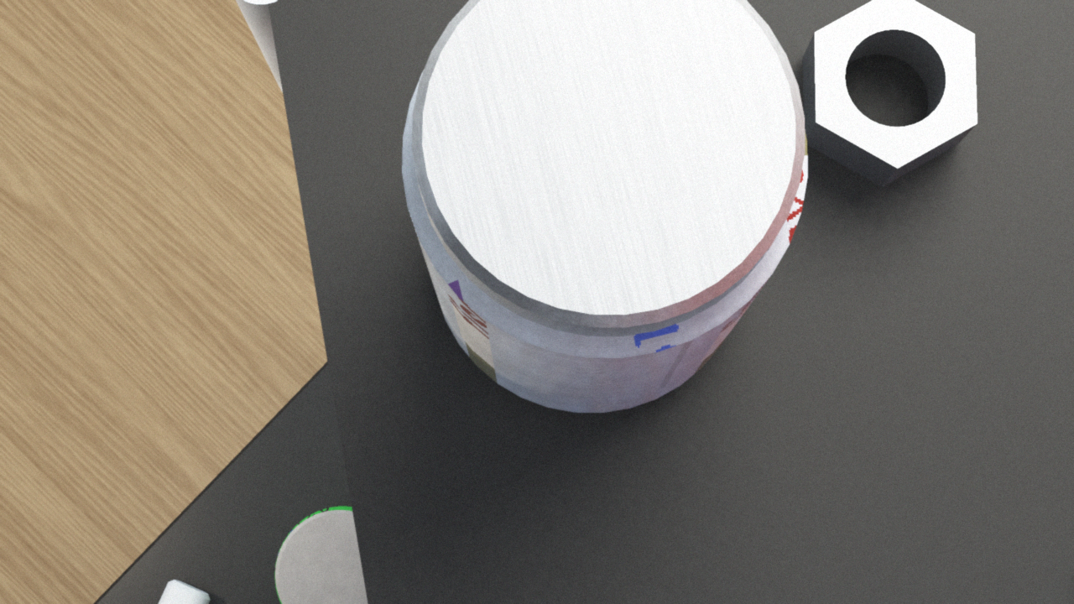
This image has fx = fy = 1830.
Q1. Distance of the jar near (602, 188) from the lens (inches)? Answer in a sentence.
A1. The camera is 12.8 inches from the jar near (602, 188).

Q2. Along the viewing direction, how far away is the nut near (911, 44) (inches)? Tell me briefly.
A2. 17.6 inches, roughly.

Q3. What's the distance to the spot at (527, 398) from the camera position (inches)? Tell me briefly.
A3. Close to 17.2 inches.

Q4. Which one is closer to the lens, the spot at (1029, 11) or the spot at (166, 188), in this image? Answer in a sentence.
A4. The spot at (1029, 11) is nearer.

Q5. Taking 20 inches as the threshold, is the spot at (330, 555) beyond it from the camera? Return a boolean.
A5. True

